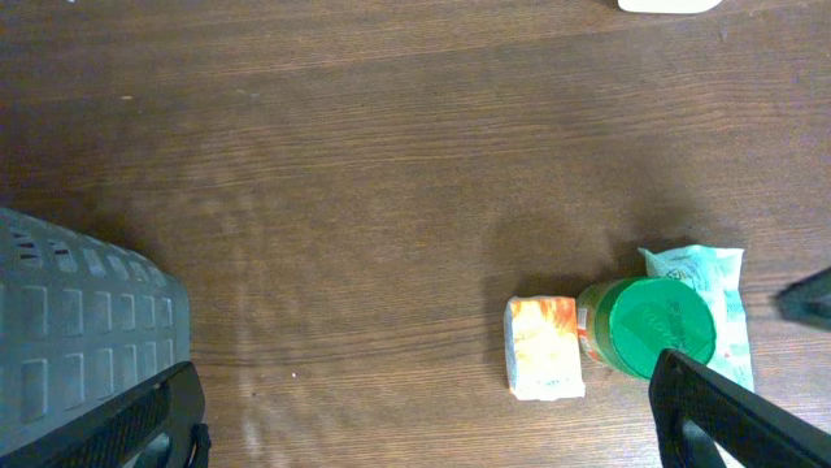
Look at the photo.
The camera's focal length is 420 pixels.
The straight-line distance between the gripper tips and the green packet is 319 millimeters.
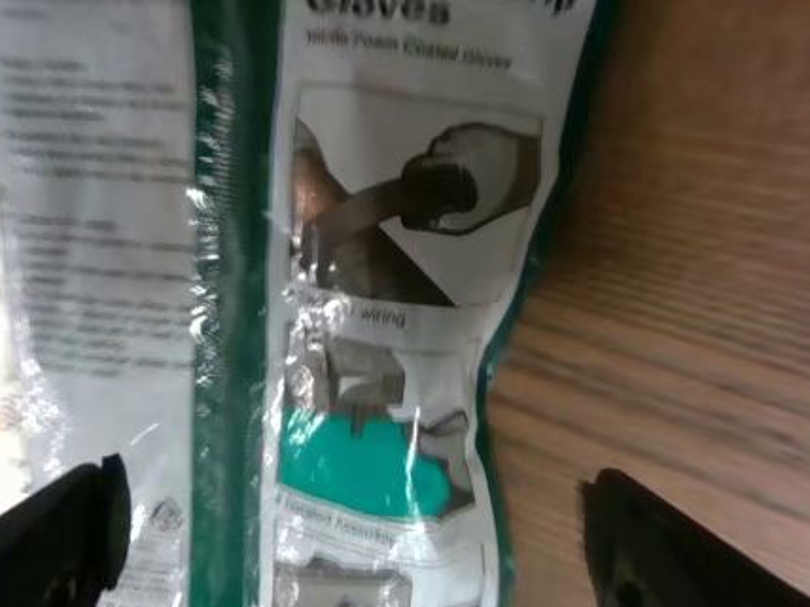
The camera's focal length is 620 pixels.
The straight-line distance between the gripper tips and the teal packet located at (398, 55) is 80 millimeters.
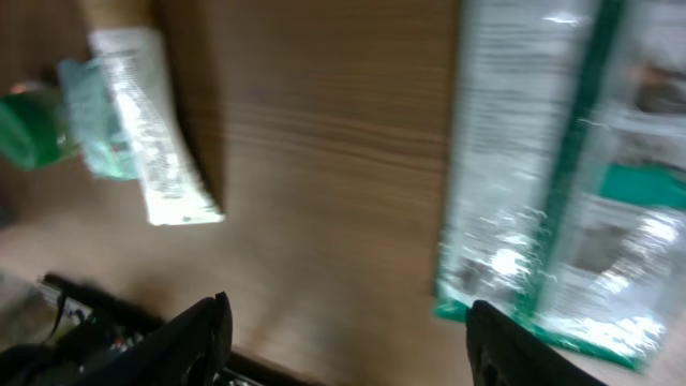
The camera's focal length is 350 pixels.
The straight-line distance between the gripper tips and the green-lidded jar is 350 millimeters.
